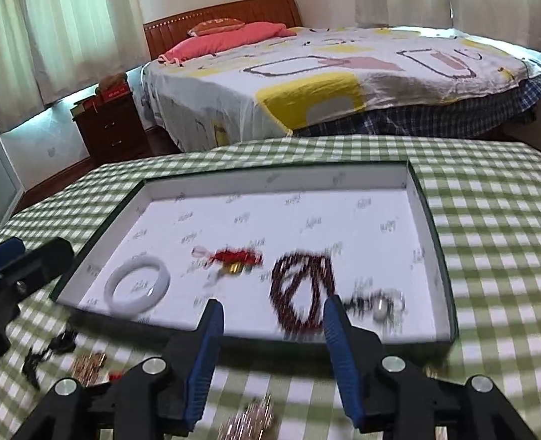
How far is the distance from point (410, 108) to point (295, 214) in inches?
20.36

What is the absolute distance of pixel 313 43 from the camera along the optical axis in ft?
3.973

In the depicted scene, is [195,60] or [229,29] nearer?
[195,60]

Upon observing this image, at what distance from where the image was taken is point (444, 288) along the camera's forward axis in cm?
17.9

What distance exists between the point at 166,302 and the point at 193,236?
88 mm

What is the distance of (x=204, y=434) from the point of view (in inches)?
6.12

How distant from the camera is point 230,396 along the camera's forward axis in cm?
17.6

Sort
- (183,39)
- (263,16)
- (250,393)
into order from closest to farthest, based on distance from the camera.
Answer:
(250,393), (183,39), (263,16)

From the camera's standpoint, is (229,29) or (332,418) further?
(229,29)

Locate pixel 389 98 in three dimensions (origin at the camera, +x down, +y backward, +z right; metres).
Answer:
(-0.267, -0.601, 0.258)

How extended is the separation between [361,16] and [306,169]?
6.760 ft

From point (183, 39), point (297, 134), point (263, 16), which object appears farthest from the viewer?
point (263, 16)

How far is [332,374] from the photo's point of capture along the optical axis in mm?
177

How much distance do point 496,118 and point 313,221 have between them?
1.044m

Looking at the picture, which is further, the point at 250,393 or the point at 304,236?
the point at 304,236

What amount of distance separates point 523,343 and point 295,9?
120.11 inches

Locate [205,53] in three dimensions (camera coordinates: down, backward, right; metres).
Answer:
(-1.100, -1.785, -0.424)

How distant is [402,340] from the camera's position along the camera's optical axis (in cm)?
14.9

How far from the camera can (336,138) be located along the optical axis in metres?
0.504

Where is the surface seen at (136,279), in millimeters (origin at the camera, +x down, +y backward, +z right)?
(58, -282, -134)

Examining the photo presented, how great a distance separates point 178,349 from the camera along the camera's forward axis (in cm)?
8.6

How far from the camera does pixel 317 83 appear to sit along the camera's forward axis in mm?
533

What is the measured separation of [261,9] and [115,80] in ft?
4.644
